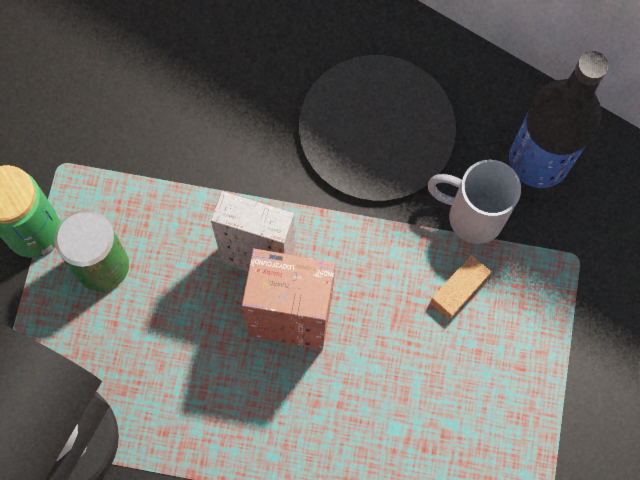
Need to know the nearer one: the spot at pixel (243, 225) or the spot at pixel (488, 149).
The spot at pixel (243, 225)
Estimate how far from the lens the box at pixel (288, 298) is. Roughly is fine.
~1.2 meters
Need the farther of the bottle at pixel (558, 128) and the spot at pixel (398, 107) from the camera.
The spot at pixel (398, 107)
